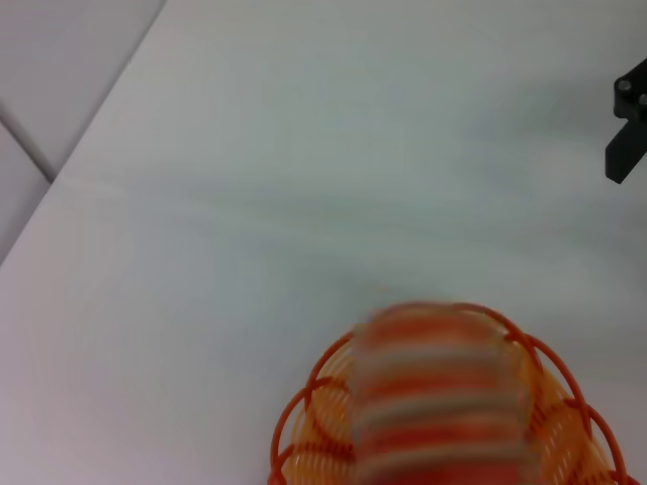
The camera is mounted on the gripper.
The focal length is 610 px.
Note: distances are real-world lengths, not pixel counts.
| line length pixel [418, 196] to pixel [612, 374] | 13.7 centimeters |
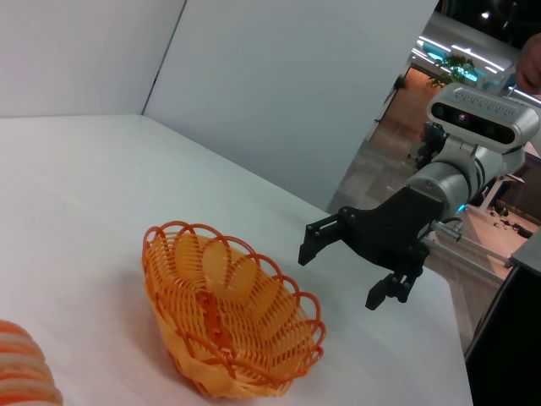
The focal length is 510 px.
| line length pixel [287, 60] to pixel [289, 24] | 5.5 centimeters |
